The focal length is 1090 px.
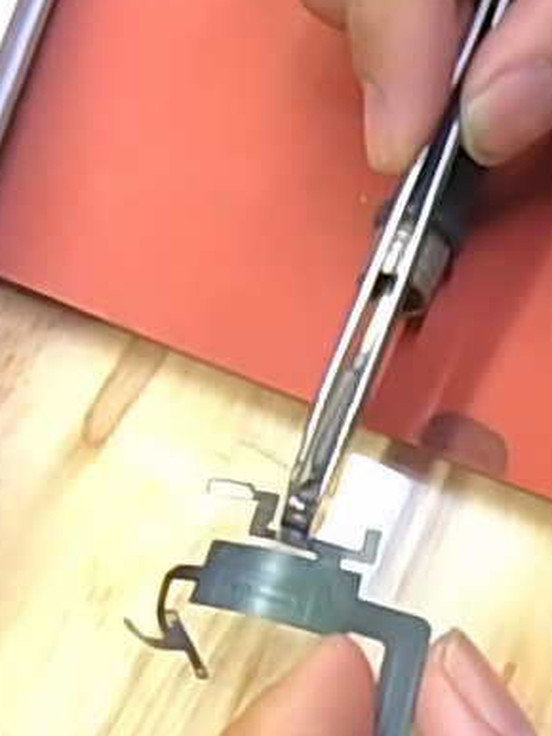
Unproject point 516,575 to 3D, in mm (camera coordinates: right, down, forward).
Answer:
(35, 30, 167)

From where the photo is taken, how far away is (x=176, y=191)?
0.595ft

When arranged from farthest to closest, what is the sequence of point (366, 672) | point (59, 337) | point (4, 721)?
point (59, 337) > point (4, 721) > point (366, 672)

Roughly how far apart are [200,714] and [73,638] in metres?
0.021

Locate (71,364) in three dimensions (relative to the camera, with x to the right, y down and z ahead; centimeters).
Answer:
(-3.3, -0.1, 17.6)

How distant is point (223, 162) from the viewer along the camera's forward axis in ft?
0.606

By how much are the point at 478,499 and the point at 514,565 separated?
0.035 ft

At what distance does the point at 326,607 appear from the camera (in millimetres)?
144

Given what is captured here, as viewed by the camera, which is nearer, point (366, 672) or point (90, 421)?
point (366, 672)

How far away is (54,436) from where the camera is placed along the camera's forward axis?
17.1 cm

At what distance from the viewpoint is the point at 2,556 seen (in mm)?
163

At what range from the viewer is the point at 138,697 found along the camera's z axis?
15.7cm

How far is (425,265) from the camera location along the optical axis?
16.4 centimetres

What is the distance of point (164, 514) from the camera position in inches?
6.57

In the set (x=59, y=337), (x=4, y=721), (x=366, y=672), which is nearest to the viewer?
(x=366, y=672)

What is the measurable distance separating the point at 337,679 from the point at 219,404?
0.187 ft

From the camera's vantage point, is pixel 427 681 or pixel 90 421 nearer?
pixel 427 681

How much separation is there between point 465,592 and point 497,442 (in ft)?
0.073

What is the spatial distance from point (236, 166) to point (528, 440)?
0.065 metres

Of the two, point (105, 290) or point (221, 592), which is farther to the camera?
point (105, 290)

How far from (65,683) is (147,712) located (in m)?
0.012

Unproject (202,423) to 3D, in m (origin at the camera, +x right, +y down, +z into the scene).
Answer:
(-0.012, 0.008, 0.173)

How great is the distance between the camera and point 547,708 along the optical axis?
0.159 meters
